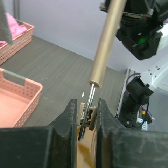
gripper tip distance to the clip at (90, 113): 2 cm
